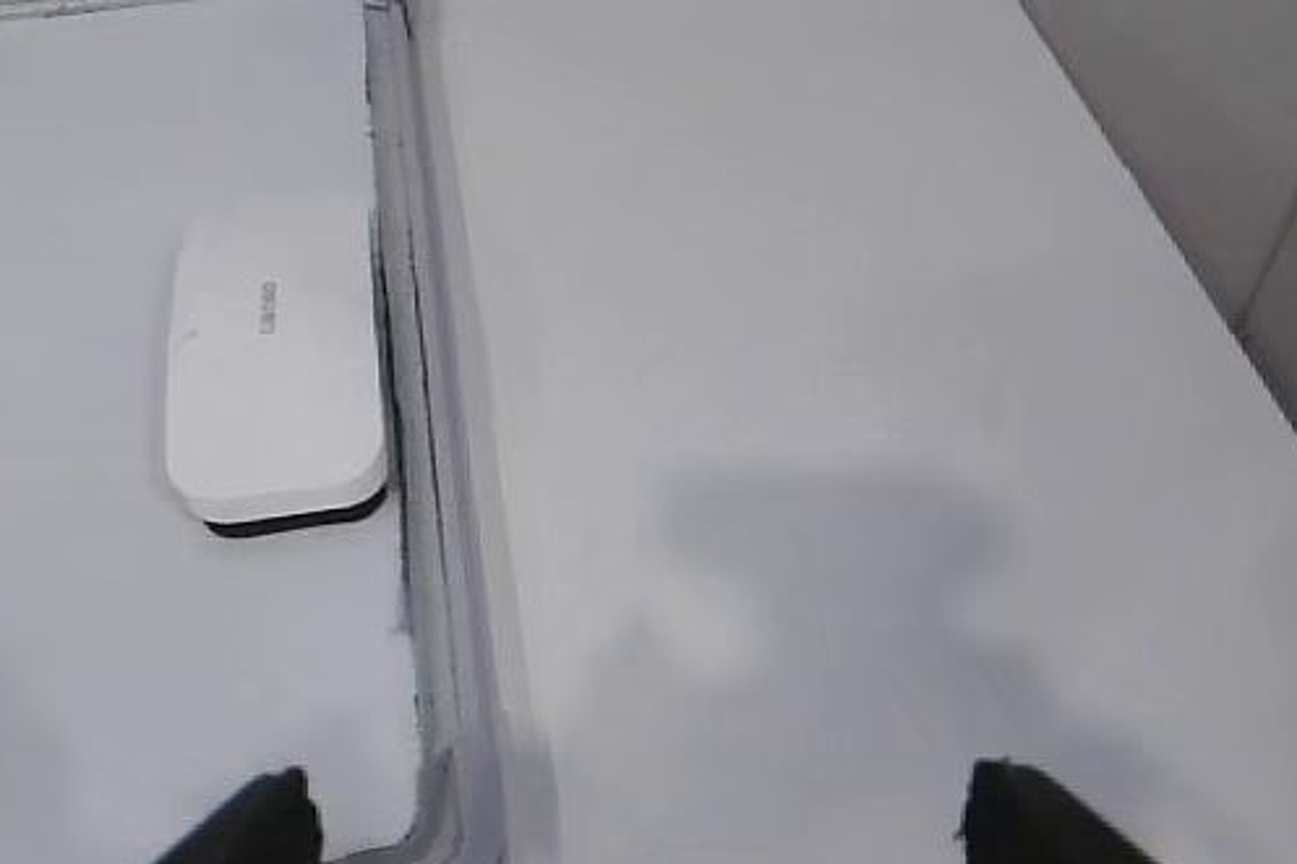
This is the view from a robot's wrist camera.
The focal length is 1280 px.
Q: Please report the distance between the lens and the eraser near (277,358). Give it in centimeters. Round it. Reply in plain English.
A: Its depth is about 38 cm.
Q: I'm curious how wide the eraser near (277,358) is. Give it in centimeters. Round it. Reply in plain English.
A: Around 6 cm, I'd say.
